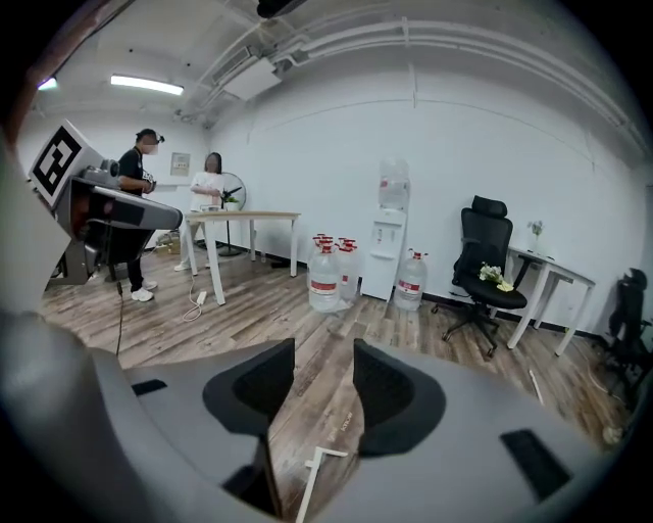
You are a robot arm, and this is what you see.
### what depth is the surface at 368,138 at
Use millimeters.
1320 millimetres.

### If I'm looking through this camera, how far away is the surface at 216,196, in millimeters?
1585 millimetres.

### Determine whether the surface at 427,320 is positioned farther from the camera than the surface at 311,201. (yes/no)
No.

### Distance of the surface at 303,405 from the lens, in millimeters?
509 millimetres.

